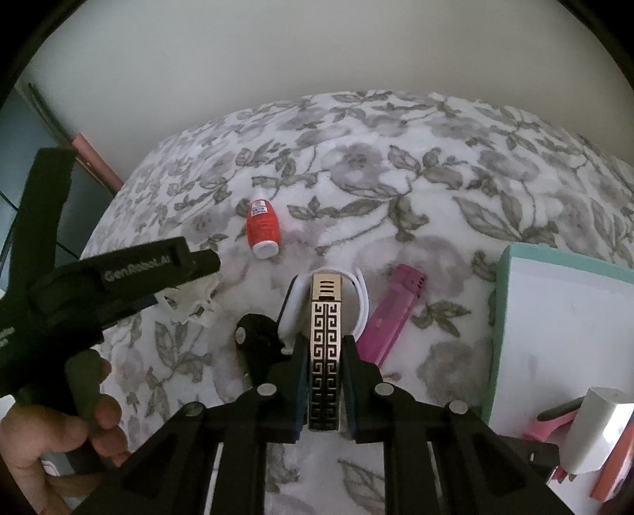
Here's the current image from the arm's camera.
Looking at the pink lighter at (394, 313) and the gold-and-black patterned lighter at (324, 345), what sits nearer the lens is the gold-and-black patterned lighter.
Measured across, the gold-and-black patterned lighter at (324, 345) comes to 1.4 cm.
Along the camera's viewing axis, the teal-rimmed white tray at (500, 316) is 10.5 cm out.
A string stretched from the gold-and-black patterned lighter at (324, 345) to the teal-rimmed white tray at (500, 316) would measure 9.6 cm.
